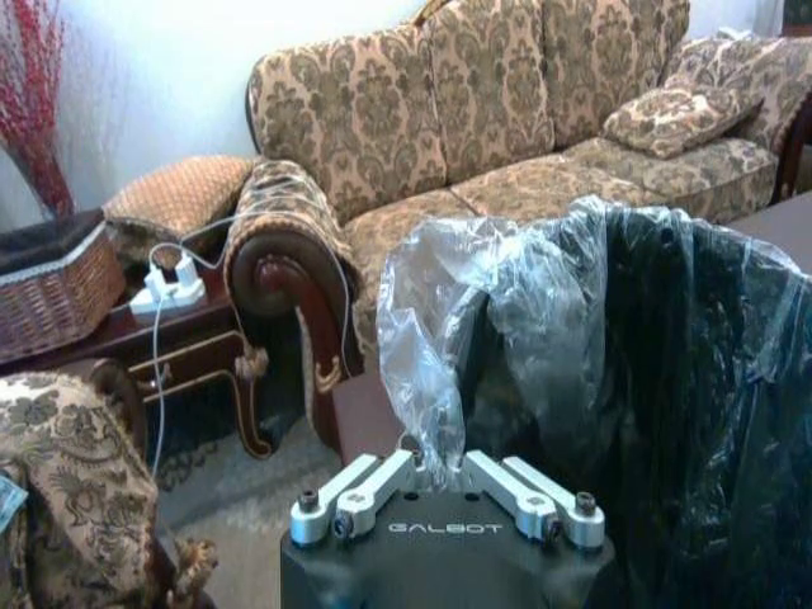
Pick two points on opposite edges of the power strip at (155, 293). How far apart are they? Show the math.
Physical size ≈ 21.3 cm
Edge pixels: (130, 304), (197, 275)
Size in the image = √((197 - 130)² + (304 - 275)²) = 73 px
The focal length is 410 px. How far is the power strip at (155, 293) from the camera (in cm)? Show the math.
Distance = focal length × physical size / size in the image = 410 × 21.3 / 73 = 119.6 cm
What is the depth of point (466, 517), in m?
0.13
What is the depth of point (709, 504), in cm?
22.0
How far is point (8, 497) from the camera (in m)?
0.59
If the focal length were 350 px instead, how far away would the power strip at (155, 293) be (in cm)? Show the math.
Distance = focal length × physical size / size in the image = 350 × 21.3 / 73 = 102.1 cm
